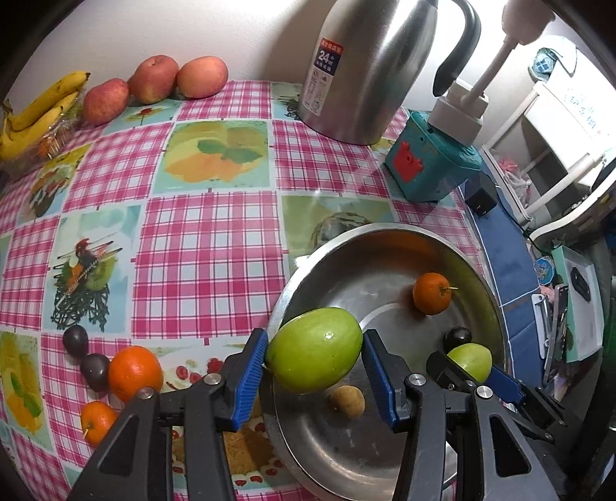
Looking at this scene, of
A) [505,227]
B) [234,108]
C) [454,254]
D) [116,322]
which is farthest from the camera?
[505,227]

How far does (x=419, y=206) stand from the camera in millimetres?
248

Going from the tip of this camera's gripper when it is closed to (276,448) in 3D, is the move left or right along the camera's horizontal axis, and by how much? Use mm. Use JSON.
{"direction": "left", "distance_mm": 20}

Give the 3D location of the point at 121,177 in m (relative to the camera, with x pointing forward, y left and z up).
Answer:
(0.167, 0.193, 0.095)

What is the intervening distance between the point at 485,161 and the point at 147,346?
0.70 meters

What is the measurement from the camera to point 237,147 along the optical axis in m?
0.21

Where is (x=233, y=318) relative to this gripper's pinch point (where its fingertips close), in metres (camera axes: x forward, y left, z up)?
(0.027, 0.054, 0.002)

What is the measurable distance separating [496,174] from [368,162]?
0.42m

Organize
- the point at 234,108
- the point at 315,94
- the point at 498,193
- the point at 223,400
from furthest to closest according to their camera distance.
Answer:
the point at 498,193
the point at 234,108
the point at 315,94
the point at 223,400

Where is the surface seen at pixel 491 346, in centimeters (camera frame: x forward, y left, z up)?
(18.0, -18.1, -7.6)

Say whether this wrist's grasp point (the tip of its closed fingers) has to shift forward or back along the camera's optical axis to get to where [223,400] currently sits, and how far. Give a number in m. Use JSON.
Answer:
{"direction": "back", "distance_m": 0.063}

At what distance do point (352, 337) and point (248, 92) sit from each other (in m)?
0.35

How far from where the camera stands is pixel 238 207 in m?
0.19

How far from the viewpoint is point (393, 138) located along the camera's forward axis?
0.29 metres

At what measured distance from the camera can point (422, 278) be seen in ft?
0.60

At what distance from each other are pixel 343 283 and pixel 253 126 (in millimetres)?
205

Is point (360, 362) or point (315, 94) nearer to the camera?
point (360, 362)

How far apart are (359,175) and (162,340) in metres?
0.24

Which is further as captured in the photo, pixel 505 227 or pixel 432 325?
pixel 505 227

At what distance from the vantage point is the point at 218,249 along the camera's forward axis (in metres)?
0.17

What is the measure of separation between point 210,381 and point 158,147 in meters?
0.25

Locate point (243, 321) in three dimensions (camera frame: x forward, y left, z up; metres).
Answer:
(0.158, 0.048, -0.035)

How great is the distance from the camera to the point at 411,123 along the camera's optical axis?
0.633 feet

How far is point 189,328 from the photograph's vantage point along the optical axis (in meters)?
0.15

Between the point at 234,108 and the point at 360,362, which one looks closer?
the point at 360,362

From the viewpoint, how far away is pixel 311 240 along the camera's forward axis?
19.4cm

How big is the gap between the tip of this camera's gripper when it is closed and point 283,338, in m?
0.03
